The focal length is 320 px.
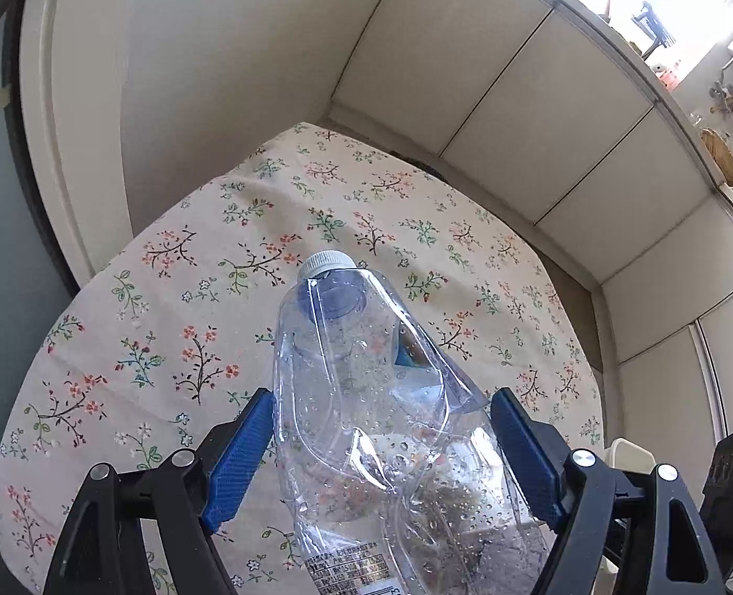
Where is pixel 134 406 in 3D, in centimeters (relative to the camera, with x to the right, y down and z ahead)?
(-16.7, 7.5, 17.7)

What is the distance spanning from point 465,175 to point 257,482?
3.367 ft

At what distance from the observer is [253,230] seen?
0.300 metres

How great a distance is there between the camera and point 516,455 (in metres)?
0.081

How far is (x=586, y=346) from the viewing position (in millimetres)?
920

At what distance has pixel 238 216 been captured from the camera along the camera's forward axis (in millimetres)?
301

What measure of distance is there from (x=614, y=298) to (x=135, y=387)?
133.4cm

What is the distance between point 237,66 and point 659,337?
124.0cm

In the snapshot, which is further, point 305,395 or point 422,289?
point 422,289

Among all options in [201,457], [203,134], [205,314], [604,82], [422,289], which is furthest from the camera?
[604,82]

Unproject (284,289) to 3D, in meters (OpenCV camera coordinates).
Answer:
(-0.072, -0.007, 0.280)

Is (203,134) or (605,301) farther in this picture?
(605,301)

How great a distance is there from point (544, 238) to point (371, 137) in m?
0.703

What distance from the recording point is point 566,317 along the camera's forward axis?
1.514ft

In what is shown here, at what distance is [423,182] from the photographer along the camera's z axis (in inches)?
17.49

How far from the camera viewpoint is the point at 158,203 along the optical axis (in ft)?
1.425

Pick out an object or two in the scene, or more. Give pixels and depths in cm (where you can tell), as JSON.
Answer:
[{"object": "crushed clear plastic bottle", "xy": [380, 429]}, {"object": "floral tablecloth", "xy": [186, 303], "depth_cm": 23.6}]

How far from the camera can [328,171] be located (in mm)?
388
